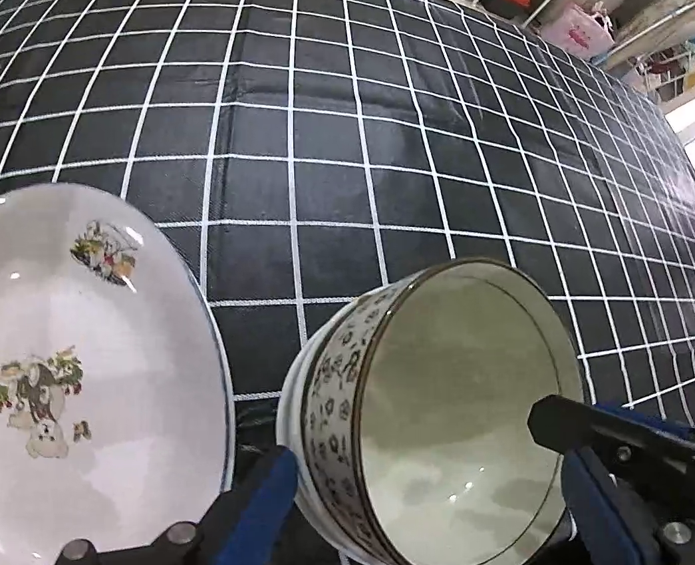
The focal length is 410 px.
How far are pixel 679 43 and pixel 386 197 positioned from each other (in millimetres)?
2545

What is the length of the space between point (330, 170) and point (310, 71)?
3.89 inches

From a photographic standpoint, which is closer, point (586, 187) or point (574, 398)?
point (574, 398)

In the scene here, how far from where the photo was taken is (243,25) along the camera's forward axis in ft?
0.932

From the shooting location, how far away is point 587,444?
0.332ft

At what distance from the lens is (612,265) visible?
0.313 m

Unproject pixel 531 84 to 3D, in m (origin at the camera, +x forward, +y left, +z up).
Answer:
(0.391, -0.195, 0.234)

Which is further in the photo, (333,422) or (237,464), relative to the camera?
(237,464)

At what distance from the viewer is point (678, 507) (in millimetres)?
60

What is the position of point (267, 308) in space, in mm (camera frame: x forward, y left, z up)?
(203, 40, -12)

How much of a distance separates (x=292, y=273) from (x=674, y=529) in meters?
0.196

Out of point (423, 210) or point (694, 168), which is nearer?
point (423, 210)

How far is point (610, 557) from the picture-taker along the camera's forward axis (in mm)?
57

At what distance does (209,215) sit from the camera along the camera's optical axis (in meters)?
0.213

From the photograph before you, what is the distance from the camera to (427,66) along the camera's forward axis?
0.333 meters

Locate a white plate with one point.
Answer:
(47, 396)

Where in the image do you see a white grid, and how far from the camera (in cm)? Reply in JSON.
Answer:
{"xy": [388, 124], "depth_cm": 28.2}

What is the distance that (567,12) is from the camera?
1.317 metres

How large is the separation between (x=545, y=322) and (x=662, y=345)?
0.282m
